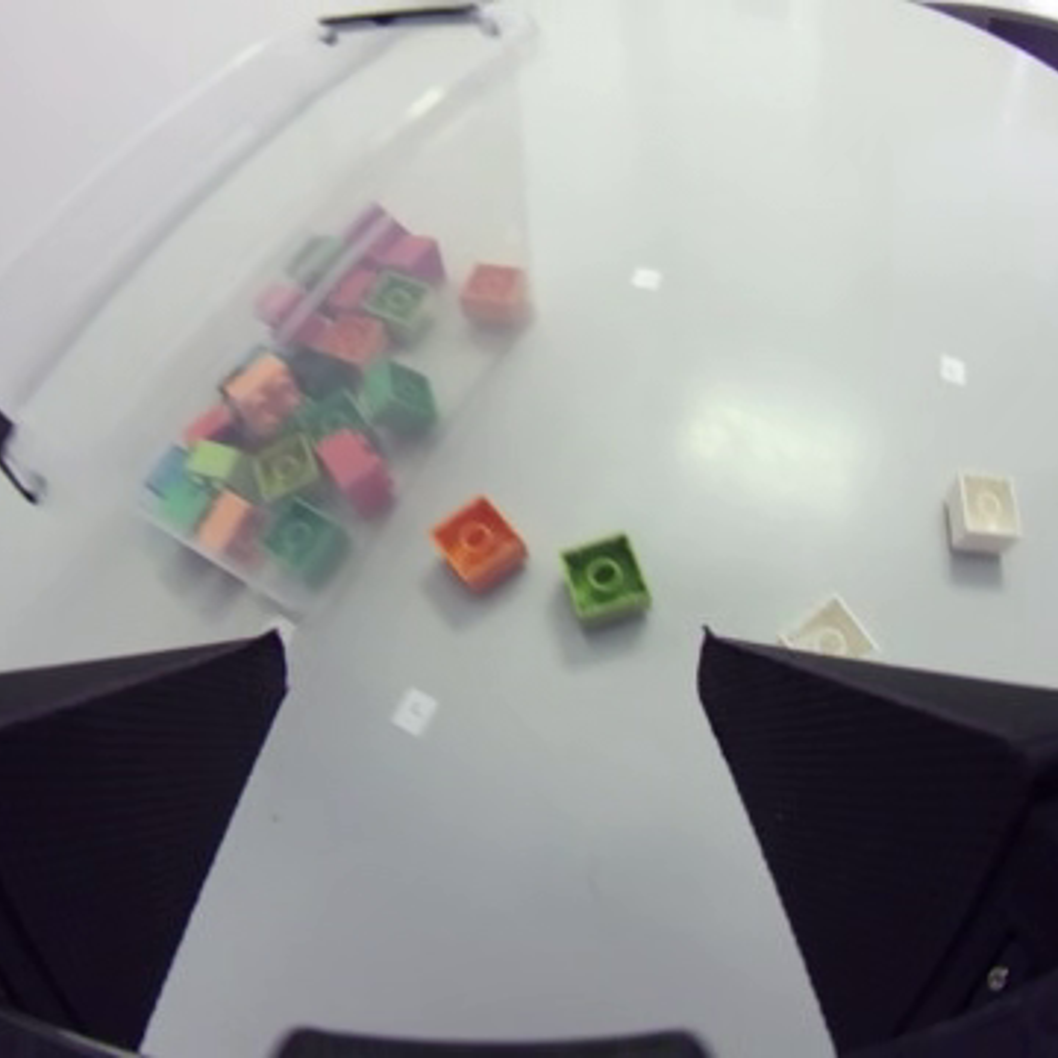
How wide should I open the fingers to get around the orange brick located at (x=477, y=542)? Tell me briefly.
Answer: Around 3.5 cm, I'd say.
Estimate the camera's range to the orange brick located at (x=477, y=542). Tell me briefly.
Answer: The orange brick located at (x=477, y=542) sits about 30.4 cm away.
